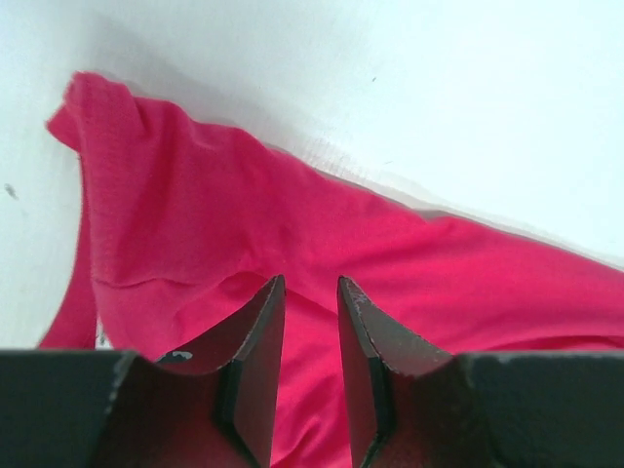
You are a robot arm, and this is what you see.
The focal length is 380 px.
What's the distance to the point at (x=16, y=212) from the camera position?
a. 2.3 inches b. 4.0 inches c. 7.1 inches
c.
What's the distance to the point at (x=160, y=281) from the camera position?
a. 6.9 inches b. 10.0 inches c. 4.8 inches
a.
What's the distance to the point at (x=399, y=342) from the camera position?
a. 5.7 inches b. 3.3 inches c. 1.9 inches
b.
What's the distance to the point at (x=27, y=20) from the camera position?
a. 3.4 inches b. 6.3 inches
b.
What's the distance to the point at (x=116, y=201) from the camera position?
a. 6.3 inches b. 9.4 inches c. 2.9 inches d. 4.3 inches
a.
